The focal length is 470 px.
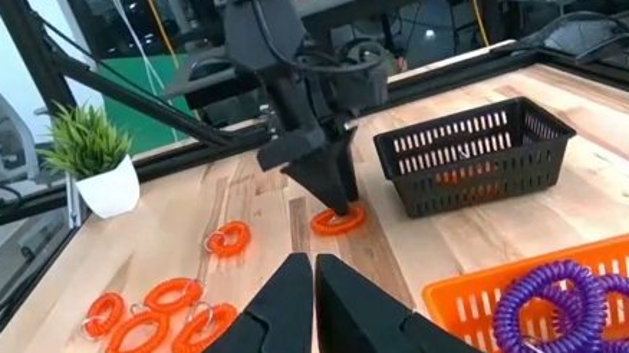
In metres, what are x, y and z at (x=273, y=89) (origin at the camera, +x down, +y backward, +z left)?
(-0.077, -0.417, 0.038)

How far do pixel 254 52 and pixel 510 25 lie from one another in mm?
3815

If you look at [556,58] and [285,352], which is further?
[556,58]

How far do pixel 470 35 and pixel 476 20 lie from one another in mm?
177

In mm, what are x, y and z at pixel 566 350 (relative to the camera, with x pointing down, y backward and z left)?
(83, -228, -119)

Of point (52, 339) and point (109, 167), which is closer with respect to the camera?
point (52, 339)

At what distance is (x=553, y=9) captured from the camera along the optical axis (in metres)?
3.428

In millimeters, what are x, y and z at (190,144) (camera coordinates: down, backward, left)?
(-57, -808, 221)

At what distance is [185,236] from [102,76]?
0.349m

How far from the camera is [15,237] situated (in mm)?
3301

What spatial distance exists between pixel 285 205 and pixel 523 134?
26.3cm

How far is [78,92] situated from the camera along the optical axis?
73.2 centimetres

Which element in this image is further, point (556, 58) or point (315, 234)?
point (556, 58)

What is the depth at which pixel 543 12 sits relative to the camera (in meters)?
3.512

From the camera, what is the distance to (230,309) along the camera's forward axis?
1.254ft

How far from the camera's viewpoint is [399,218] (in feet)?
1.490

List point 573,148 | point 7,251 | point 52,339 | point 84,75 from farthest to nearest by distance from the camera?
point 7,251, point 84,75, point 573,148, point 52,339

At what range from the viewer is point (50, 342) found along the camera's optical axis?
414 mm

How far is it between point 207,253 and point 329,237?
0.445ft

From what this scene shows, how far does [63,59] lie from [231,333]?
75.7 centimetres

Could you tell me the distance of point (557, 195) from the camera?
1.379 ft

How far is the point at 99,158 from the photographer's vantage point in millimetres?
628

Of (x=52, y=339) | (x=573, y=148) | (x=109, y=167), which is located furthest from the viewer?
(x=109, y=167)
